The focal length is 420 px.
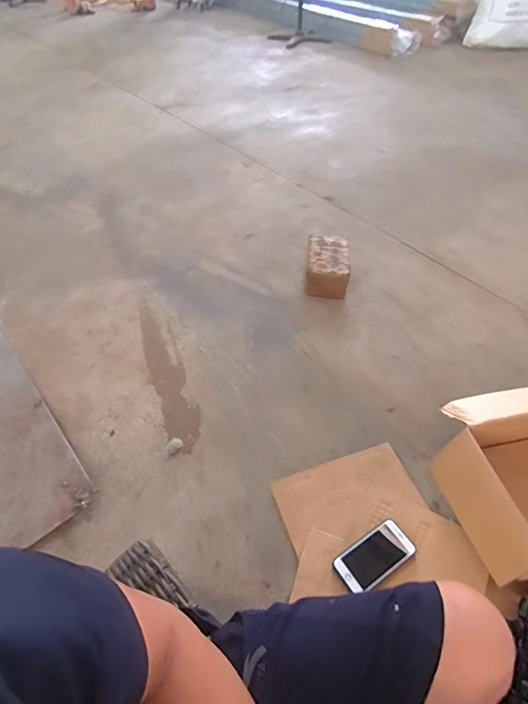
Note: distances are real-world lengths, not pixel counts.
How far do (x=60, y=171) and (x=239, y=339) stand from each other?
135.8 centimetres

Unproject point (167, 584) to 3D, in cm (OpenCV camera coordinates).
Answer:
(-14.2, 34.3, 62.0)

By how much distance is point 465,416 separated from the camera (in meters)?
0.94

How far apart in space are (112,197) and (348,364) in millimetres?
1249

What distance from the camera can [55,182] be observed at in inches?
74.81

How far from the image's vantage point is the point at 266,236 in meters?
1.58

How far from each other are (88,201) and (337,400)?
53.33 inches

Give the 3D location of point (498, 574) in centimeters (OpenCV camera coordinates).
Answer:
(43.6, 41.5, 78.1)

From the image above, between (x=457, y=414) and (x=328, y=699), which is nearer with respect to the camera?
(x=328, y=699)

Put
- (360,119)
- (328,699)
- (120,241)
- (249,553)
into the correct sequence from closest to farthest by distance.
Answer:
(328,699)
(249,553)
(120,241)
(360,119)

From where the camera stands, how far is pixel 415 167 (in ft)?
6.17

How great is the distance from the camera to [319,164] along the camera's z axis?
198.2 centimetres

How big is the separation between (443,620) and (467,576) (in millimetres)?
438

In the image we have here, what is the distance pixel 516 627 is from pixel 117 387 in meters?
0.98

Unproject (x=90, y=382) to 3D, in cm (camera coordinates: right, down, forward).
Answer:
(-46.0, 8.1, 111.1)

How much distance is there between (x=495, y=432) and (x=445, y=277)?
70.4cm

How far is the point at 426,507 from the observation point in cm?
89.3

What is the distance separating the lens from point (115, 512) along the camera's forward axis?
88.6cm

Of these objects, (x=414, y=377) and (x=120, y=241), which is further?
(x=120, y=241)

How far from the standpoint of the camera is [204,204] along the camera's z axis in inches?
67.89

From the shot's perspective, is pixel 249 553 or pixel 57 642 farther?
pixel 249 553

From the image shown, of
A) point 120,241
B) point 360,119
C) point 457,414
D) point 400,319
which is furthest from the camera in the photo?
point 360,119

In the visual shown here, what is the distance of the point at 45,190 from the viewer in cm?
188.1
